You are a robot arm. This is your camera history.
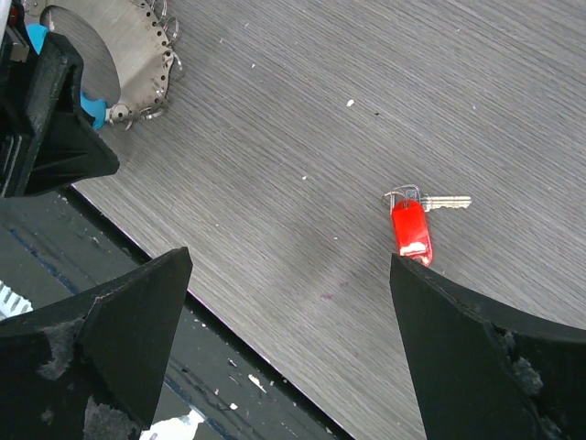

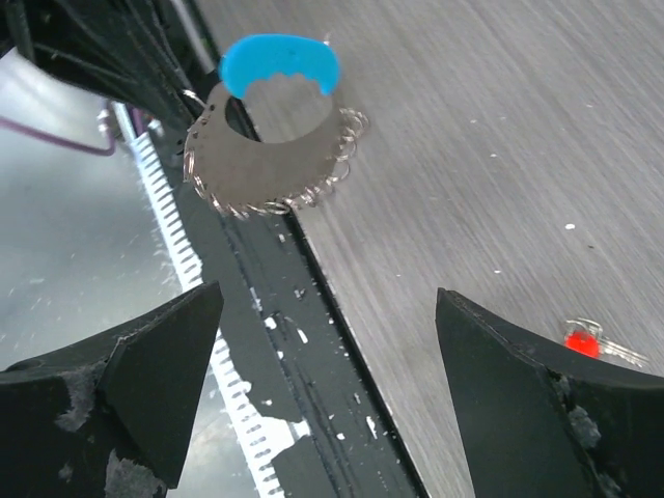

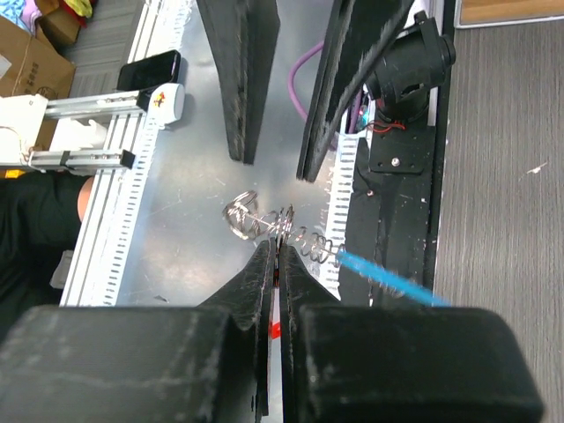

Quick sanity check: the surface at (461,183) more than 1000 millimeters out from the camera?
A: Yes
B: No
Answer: B
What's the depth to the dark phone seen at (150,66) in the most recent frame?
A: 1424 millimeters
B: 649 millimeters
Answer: B
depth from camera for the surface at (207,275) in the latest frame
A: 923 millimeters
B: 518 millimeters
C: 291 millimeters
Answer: B
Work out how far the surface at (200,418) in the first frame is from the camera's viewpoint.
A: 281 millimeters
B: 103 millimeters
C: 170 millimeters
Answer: A
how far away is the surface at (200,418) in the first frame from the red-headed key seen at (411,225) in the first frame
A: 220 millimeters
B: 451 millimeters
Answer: A
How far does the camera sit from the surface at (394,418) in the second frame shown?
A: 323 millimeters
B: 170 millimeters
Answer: A
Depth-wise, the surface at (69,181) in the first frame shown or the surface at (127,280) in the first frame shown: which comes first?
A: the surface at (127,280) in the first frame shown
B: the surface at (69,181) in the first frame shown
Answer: A
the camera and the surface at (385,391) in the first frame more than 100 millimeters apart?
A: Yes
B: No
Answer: A
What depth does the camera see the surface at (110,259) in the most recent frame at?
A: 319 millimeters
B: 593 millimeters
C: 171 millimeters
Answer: B
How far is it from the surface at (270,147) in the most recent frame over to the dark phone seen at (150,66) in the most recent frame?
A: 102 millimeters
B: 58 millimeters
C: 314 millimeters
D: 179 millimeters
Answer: C
